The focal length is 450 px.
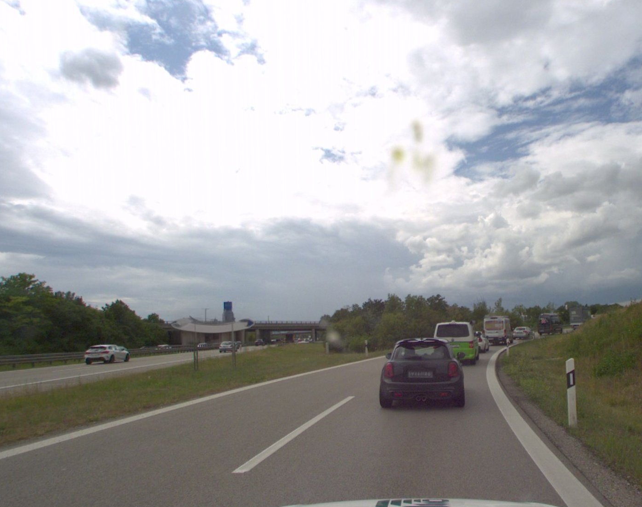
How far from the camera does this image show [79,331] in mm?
78101

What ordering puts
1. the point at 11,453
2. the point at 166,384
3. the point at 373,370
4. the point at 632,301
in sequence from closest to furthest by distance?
the point at 11,453
the point at 166,384
the point at 373,370
the point at 632,301

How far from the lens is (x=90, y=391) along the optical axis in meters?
14.6

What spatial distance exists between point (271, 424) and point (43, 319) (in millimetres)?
76707

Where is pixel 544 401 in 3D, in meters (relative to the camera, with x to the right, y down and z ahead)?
(4.60, 2.96, 8.24)

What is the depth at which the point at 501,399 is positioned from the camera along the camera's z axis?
892cm

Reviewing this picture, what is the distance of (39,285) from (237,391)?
240 ft

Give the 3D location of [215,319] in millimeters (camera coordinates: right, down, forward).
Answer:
(-5141, 3417, 23938)

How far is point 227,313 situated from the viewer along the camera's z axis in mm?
24167

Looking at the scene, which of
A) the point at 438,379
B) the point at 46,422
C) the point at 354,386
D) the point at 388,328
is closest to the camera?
the point at 438,379

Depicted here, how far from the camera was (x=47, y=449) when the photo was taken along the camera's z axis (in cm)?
664

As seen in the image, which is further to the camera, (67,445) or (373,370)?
(373,370)

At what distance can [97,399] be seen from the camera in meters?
12.5

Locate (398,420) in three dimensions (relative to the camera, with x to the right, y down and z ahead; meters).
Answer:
(1.34, 2.83, 7.27)

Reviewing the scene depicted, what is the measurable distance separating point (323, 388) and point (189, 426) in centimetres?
517

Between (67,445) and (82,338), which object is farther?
(82,338)

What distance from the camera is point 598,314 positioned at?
29.8m

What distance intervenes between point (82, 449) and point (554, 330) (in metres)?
58.2

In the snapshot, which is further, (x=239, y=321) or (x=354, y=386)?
(x=239, y=321)

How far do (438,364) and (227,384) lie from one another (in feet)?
27.2

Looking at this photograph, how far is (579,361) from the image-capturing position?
16.9m

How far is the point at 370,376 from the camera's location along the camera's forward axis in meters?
15.4

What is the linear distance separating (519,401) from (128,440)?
7466 mm
